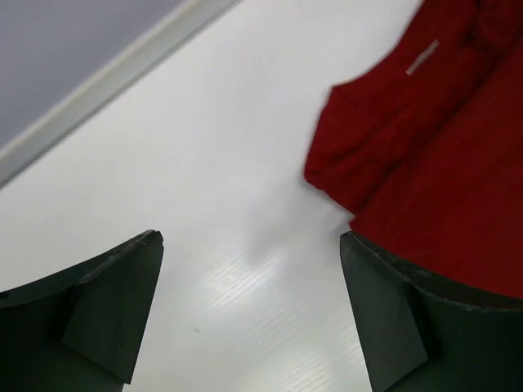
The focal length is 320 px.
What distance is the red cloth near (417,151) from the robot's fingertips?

7.6 inches

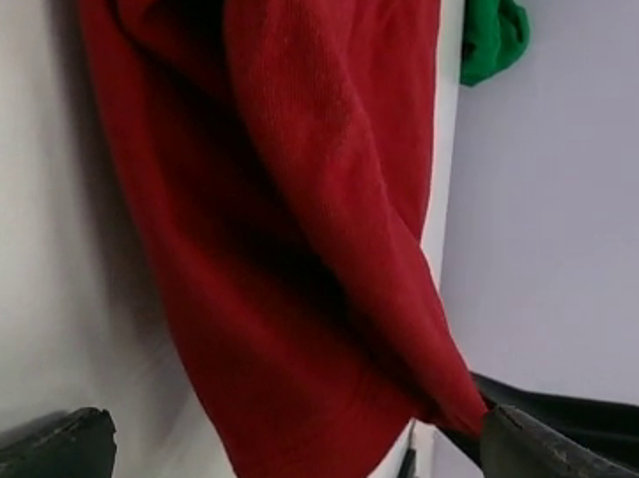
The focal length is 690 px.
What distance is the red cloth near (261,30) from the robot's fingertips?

3.0 inches

